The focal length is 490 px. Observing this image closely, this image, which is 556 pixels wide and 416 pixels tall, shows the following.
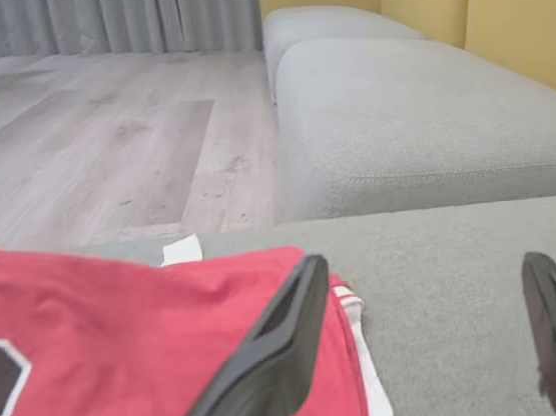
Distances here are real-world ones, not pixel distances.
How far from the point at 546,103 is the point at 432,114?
0.231 m

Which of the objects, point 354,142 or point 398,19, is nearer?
point 354,142

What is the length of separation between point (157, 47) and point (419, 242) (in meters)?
3.473

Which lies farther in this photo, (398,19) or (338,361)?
(398,19)

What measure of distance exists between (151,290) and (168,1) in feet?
11.449

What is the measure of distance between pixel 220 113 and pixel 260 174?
684 mm

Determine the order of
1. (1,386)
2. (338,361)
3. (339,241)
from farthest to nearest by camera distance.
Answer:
(339,241)
(338,361)
(1,386)

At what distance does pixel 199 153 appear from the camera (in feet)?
5.606

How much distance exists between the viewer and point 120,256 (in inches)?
15.85

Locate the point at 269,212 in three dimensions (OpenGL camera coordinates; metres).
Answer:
(-0.015, -0.012, -1.285)

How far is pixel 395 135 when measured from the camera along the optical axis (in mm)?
668

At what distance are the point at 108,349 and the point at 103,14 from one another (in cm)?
358.4

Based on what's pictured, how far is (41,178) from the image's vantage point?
5.303 feet

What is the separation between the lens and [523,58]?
1.153 metres

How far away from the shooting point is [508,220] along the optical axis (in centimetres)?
37.7

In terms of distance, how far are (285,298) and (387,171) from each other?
1.761ft

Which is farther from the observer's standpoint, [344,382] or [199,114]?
[199,114]

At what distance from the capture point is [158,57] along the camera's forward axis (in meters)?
3.302

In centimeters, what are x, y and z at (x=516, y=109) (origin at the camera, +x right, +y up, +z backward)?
(37.2, 16.1, -72.3)

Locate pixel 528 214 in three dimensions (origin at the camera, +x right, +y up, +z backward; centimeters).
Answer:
(21.1, -0.4, -38.5)

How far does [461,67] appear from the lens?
1034 millimetres

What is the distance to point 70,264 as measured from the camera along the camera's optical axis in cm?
26.0

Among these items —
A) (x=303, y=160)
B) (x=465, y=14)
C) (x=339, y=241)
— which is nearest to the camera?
(x=339, y=241)
